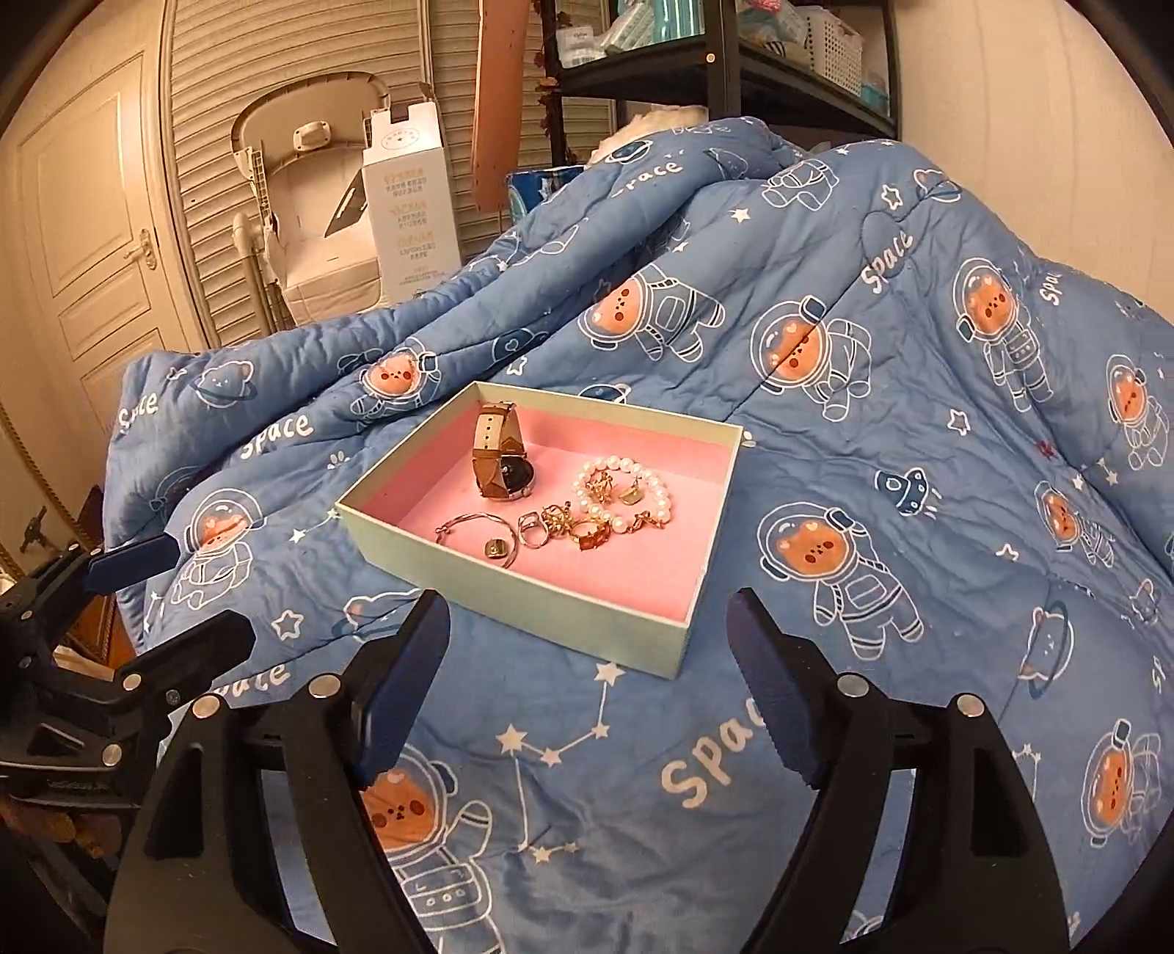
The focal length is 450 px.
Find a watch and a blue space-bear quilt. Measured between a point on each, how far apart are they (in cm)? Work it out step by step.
Watch: pixel (491, 465), depth ≈ 26.5 cm
Blue space-bear quilt: pixel (952, 501), depth ≈ 25.7 cm
Difference in the image plane ≈ 33.3 cm
Depth difference = 26.5 - 25.7 = 0.8 cm
Straight-line distance = √(difference in the image plane² + depth difference²) = √(33.3² + 0.8²) = 33.3 cm
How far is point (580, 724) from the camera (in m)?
0.178
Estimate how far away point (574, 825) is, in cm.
14.2
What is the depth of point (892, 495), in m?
0.271
